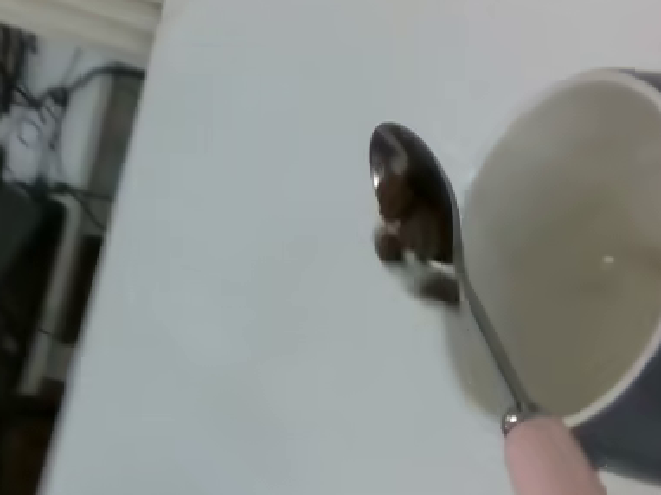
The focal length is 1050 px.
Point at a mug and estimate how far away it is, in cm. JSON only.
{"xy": [604, 224], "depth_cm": 24.6}
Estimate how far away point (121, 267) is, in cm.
80.0
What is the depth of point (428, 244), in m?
0.193
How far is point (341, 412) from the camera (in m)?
0.467
